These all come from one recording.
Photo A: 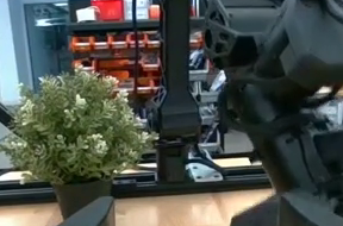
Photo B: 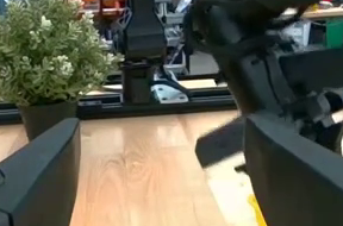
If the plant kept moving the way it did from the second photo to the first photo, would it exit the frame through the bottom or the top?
the bottom
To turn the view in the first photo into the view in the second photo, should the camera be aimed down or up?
down
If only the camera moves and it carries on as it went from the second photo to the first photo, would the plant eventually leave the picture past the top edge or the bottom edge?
the bottom edge
